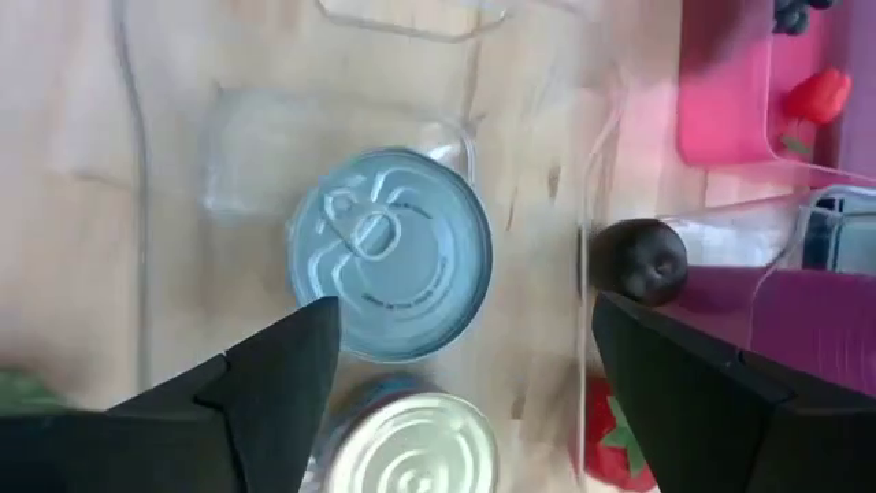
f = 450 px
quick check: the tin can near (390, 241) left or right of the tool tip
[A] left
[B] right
[A]
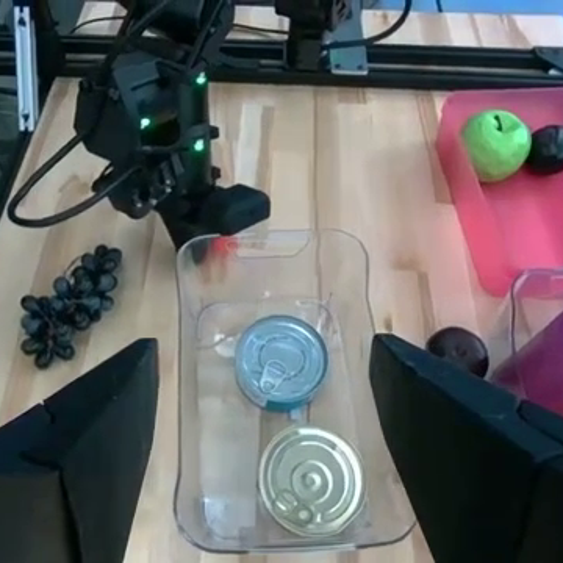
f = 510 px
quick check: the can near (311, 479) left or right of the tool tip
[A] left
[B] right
[B]
